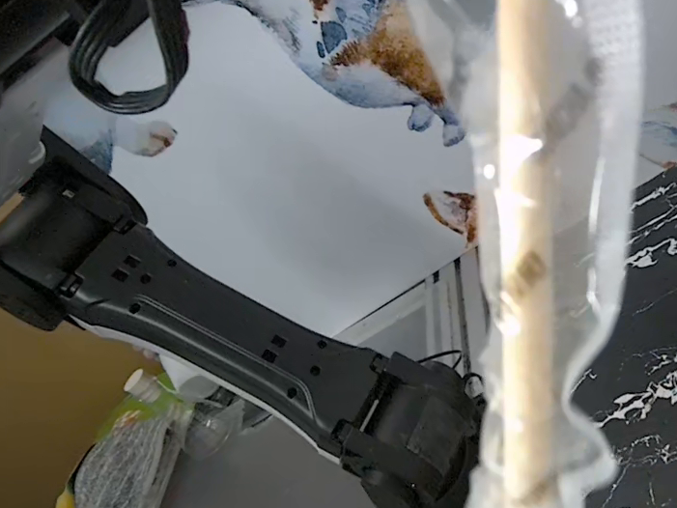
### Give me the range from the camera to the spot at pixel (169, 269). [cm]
approx. 44.2cm

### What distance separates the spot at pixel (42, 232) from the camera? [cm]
approx. 42.1cm

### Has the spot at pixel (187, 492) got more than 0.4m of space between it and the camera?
yes

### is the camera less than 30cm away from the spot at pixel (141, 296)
no

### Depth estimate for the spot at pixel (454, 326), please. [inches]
approx. 26.4in

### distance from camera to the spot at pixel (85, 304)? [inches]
approx. 16.8in

